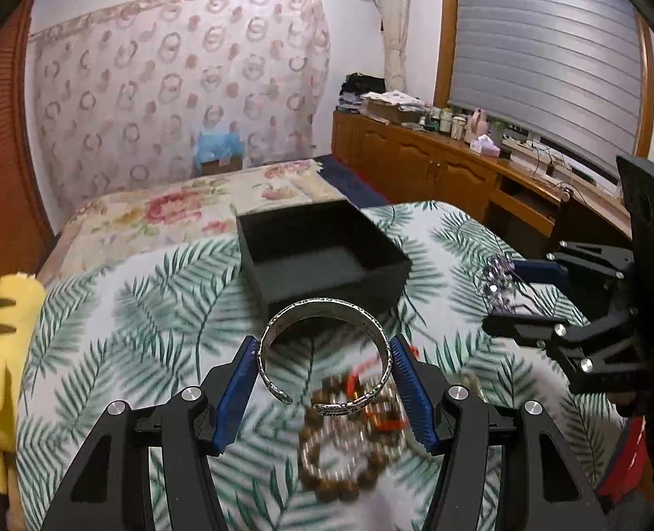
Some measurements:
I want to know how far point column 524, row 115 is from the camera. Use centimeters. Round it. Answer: 114
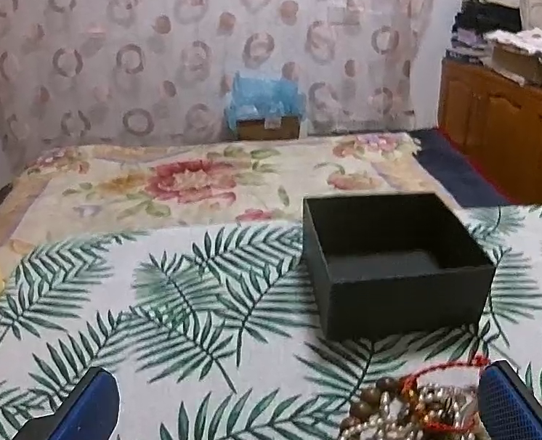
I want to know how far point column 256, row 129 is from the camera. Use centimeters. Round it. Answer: 203
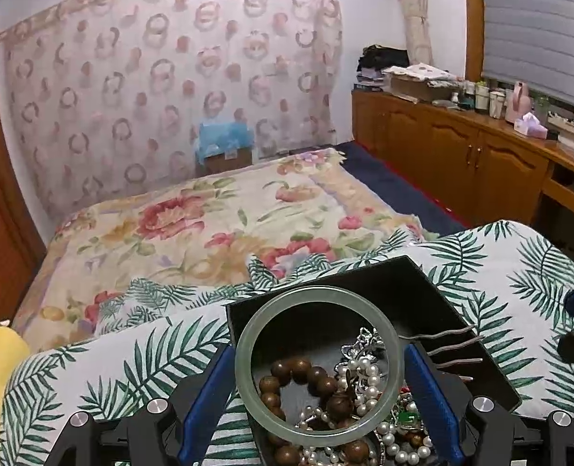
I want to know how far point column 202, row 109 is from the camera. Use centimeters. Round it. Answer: 177
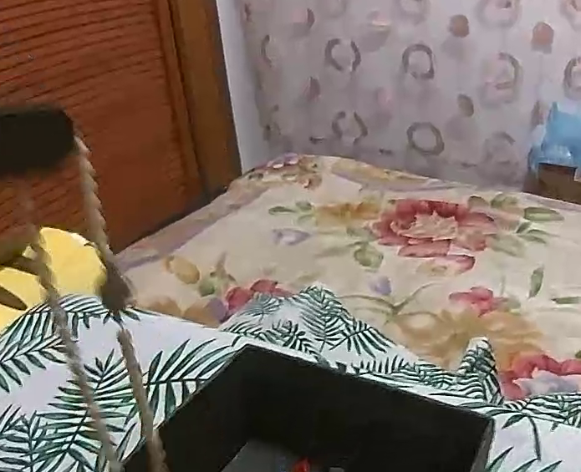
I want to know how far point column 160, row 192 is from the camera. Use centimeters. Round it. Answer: 132
